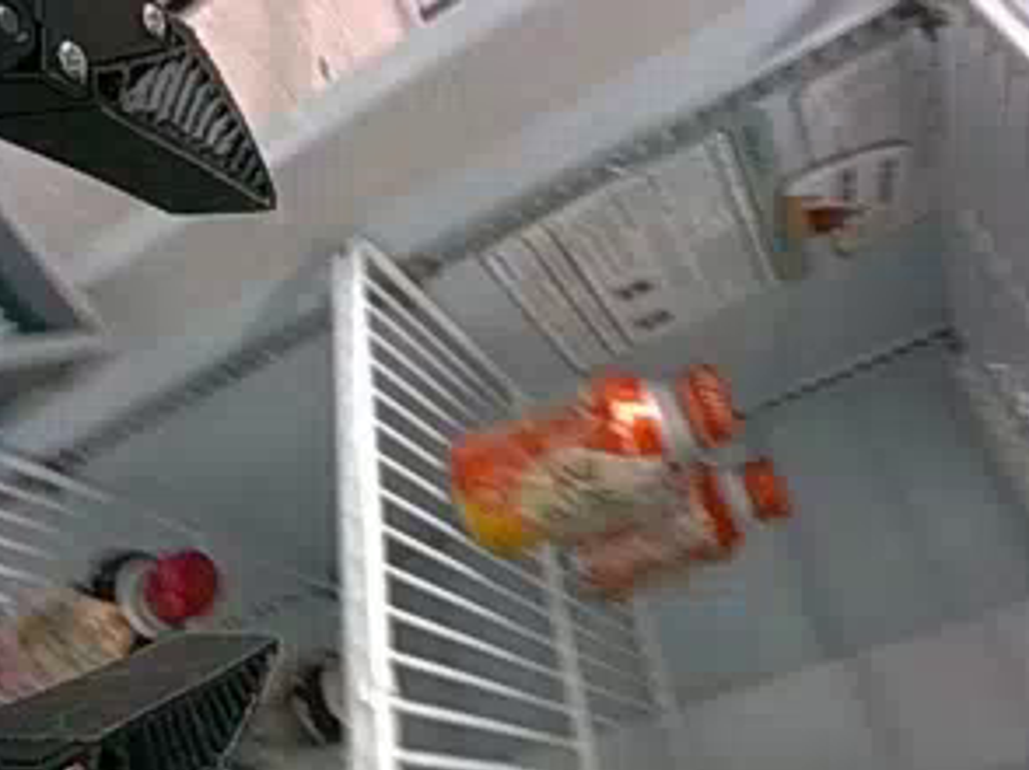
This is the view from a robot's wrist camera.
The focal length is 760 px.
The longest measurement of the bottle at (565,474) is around 13 cm.
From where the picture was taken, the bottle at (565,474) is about 33 cm away.
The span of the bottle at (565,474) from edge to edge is 6 cm.
